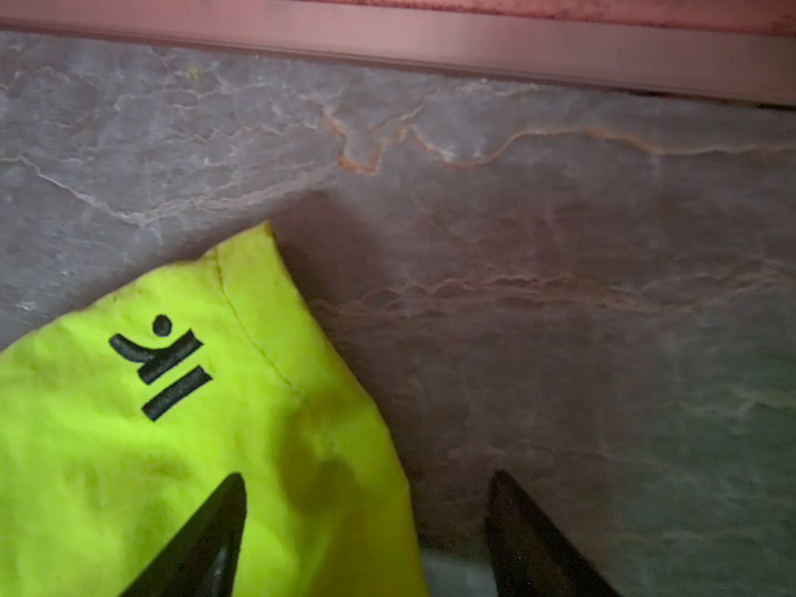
which way does the lime green shorts at x=21, y=493 need to move to get to the black printed logo at x=161, y=359? left or right?
right
Which way in the image, up or down, should the robot move the black printed logo at x=161, y=359 to put it at the lime green shorts at x=21, y=493?
down
After the gripper moves 4 centimetres in its pointing direction, are the fingertips short of the point level with the black printed logo at x=161, y=359? Answer yes or no.
No.
